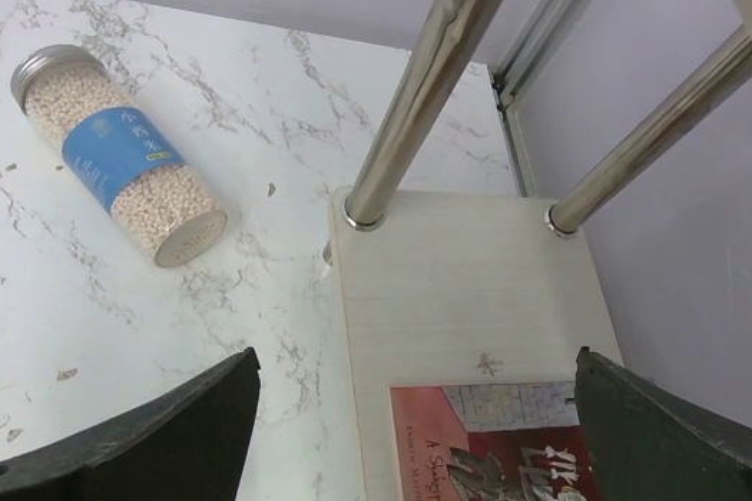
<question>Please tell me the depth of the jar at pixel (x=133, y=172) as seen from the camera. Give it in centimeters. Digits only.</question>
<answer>33.9</answer>
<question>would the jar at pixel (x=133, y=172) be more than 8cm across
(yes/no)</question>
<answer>no</answer>
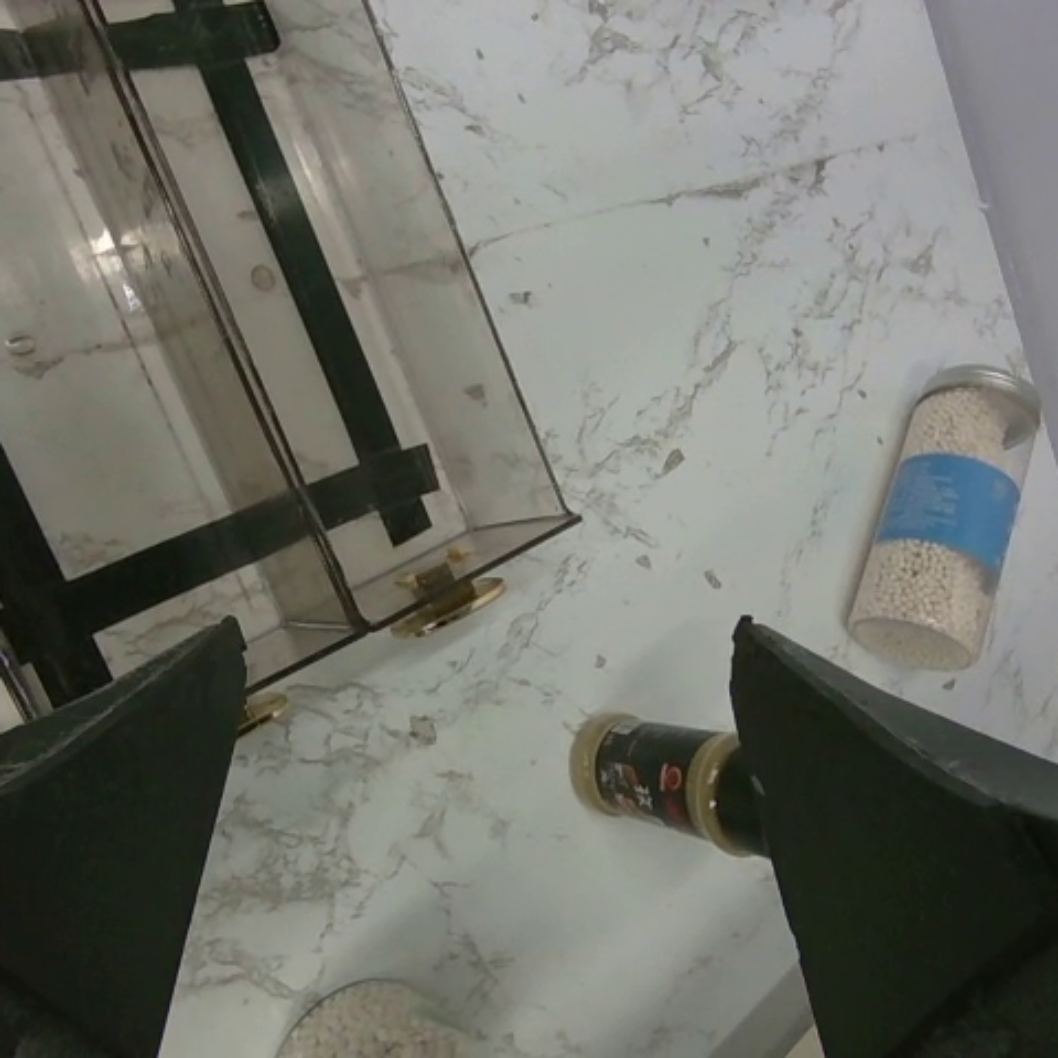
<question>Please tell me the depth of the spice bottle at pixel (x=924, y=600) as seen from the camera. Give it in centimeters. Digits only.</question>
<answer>39.4</answer>
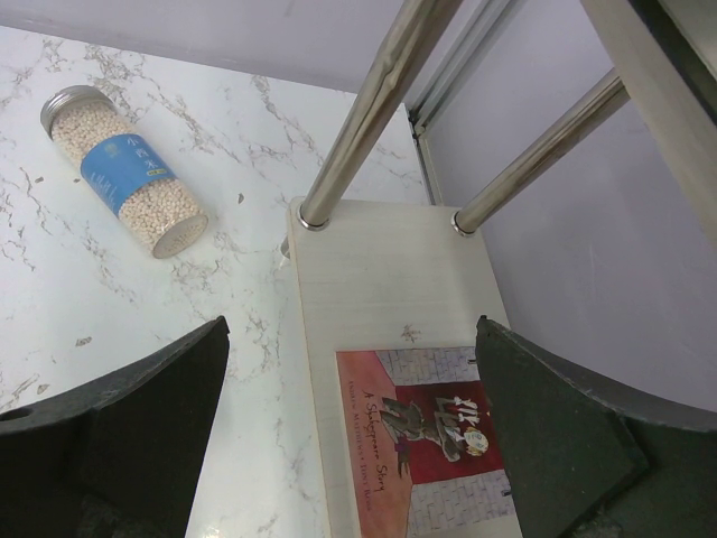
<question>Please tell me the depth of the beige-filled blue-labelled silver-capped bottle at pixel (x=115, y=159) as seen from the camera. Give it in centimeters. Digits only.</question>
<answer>34.4</answer>
